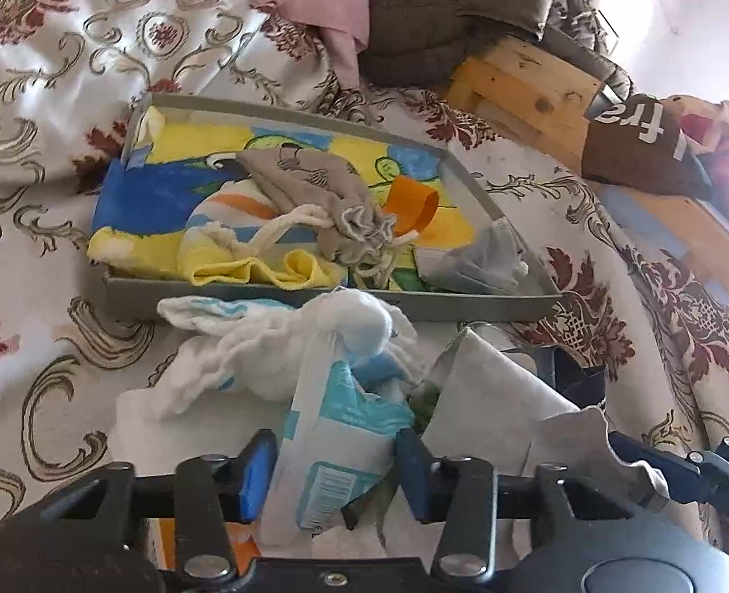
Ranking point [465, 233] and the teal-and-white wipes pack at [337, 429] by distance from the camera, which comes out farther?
point [465, 233]
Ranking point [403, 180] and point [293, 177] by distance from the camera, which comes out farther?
point [403, 180]
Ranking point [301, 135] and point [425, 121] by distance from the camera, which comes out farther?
point [425, 121]
